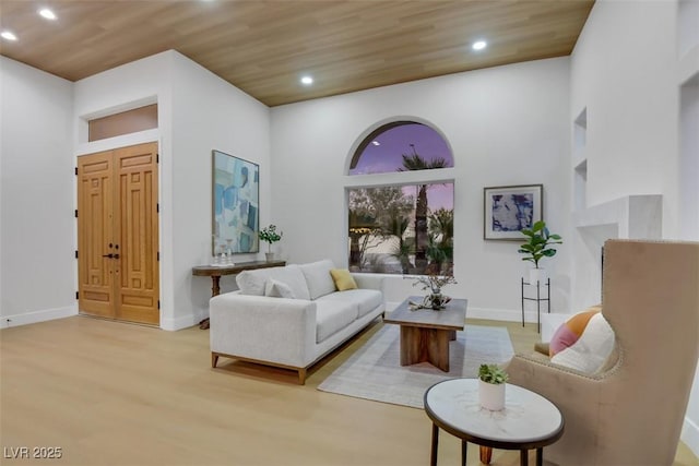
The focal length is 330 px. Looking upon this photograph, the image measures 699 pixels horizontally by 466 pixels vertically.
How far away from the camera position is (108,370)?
2.93 metres

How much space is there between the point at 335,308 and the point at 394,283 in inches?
83.7

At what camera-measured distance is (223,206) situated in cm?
497

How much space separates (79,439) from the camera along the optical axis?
1.95 meters

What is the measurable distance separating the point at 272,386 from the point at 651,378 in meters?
2.33

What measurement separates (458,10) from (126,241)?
505cm

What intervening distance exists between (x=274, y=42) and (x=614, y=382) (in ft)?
14.8

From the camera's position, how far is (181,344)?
3.66 m

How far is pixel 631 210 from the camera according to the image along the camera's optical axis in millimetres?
2330

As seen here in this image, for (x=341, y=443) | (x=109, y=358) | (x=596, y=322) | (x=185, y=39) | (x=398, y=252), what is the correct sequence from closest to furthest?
(x=596, y=322) < (x=341, y=443) < (x=109, y=358) < (x=185, y=39) < (x=398, y=252)

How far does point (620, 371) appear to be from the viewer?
133 centimetres

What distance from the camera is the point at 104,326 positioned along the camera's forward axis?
4359mm

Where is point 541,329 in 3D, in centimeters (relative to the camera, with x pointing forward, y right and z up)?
(401, 233, -117)

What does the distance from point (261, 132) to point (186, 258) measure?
271cm

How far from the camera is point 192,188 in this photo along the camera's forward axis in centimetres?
447

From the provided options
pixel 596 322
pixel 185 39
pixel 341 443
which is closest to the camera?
pixel 596 322

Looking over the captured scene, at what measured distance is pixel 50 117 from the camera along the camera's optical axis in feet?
15.7

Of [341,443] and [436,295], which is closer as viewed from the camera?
[341,443]

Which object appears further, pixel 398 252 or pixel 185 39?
pixel 398 252

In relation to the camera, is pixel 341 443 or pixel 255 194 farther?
pixel 255 194

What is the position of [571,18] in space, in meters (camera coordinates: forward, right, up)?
(3.62, 2.44, 2.36)

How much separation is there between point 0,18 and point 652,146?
6255mm

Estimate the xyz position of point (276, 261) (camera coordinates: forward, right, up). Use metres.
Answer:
(5.55, -1.22, -0.48)
